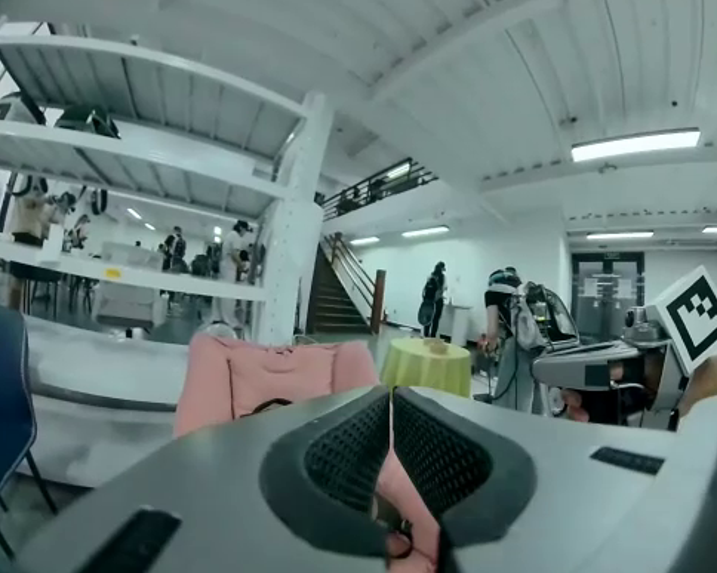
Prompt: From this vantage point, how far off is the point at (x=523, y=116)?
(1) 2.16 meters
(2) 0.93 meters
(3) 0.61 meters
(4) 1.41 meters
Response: (4)

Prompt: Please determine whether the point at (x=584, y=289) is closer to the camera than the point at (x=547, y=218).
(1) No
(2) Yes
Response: (1)

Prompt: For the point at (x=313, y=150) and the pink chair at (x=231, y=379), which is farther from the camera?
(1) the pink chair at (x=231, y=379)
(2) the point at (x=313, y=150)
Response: (2)

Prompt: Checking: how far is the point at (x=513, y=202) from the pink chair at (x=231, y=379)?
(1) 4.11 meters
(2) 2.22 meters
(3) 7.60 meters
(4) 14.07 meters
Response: (1)

